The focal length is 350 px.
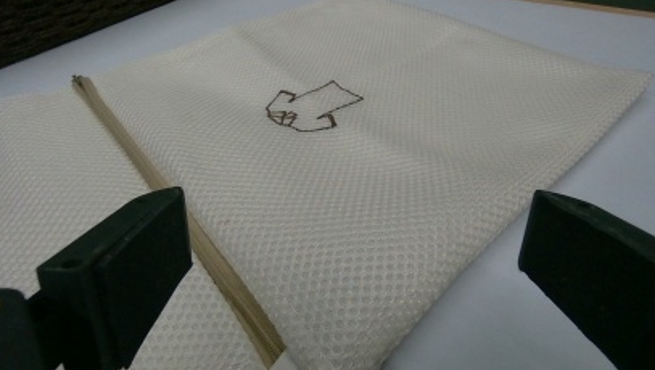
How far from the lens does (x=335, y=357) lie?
0.127 m

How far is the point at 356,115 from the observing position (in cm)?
23.6

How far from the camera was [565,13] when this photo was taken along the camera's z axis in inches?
13.88

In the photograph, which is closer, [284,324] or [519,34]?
[284,324]

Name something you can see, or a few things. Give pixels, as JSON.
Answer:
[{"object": "mesh bag", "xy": [345, 180]}]

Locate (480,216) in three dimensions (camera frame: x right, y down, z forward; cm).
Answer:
(7.4, 1.5, 17.1)

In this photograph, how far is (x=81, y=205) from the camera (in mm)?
192

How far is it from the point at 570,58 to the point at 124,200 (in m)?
0.337

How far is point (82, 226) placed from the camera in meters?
0.181

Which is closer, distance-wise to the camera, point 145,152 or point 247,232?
point 247,232

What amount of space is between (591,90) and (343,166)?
190mm

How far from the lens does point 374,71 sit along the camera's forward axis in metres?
0.277

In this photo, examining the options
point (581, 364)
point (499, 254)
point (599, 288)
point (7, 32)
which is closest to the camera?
point (599, 288)

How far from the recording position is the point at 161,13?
392 millimetres

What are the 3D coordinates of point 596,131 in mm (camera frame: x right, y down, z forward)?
(164, -33, 215)

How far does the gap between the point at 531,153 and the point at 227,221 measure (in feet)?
0.572

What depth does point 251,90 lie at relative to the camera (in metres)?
0.269

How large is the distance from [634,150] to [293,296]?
213 mm
